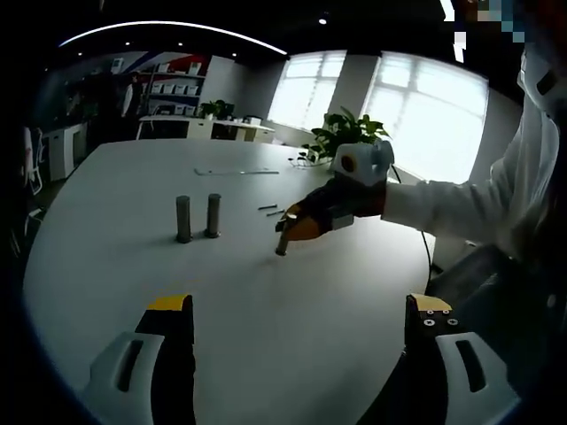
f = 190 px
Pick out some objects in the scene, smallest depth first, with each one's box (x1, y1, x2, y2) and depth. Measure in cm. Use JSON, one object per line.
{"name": "metal bolt", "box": [276, 214, 297, 256], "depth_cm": 25.0}
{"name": "green potted plant", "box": [299, 106, 389, 165], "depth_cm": 87.2}
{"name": "white desk", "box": [136, 115, 275, 143], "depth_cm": 229.9}
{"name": "green potted plant", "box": [200, 100, 224, 120], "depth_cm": 262.3}
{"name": "white storage bin", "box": [175, 85, 187, 95], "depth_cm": 326.7}

